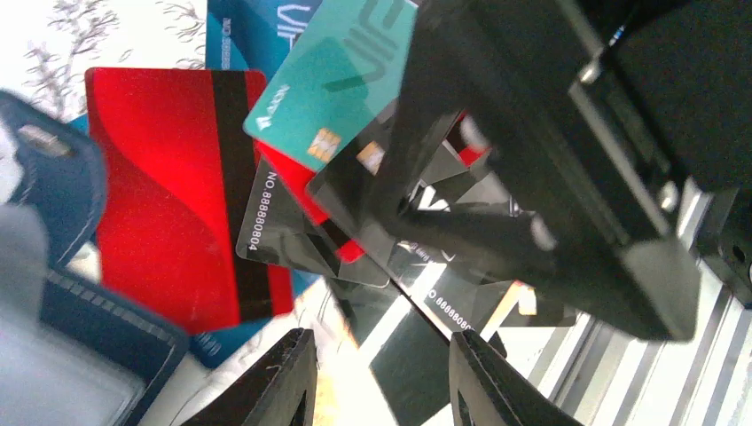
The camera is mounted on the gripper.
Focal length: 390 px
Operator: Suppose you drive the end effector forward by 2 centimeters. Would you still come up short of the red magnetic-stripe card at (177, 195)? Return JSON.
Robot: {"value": true}
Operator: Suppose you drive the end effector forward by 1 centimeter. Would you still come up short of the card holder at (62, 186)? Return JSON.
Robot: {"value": true}
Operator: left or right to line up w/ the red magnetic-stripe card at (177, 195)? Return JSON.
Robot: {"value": "left"}
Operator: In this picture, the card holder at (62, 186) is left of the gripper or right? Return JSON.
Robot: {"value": "left"}
